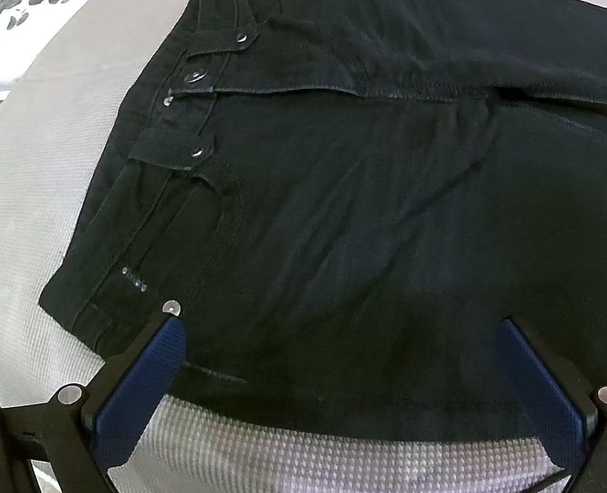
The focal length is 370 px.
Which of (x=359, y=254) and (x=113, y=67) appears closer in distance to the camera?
(x=359, y=254)

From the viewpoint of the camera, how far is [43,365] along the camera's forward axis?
0.597 feet

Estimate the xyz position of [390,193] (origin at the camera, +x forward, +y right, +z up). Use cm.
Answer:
(18.4, 4.5, 2.7)

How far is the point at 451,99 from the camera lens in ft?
0.655

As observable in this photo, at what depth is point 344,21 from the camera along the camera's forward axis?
24.8 cm

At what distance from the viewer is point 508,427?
0.434 ft

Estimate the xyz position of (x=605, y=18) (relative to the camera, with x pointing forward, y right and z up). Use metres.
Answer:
(0.235, 0.323, 0.240)

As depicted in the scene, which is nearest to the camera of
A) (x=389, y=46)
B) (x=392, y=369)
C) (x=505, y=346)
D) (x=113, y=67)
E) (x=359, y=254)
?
(x=505, y=346)

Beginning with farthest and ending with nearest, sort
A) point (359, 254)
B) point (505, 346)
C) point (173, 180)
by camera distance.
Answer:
point (173, 180), point (359, 254), point (505, 346)

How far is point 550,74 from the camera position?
183 mm

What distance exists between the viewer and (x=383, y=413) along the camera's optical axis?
145 millimetres

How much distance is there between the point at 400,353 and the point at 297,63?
18.7 centimetres

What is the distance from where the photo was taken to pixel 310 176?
0.633 ft

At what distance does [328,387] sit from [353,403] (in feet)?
0.042

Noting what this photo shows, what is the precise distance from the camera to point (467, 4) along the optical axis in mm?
252

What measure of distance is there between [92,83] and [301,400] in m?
0.329

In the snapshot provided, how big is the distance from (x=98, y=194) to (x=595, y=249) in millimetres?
304

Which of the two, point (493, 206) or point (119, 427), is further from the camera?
point (493, 206)

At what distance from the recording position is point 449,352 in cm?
15.1

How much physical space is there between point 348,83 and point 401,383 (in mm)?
172

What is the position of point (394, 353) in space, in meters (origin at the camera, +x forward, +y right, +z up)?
(0.155, 0.039, -0.048)

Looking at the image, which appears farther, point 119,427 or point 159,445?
point 159,445

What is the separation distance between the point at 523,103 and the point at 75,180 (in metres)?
0.325
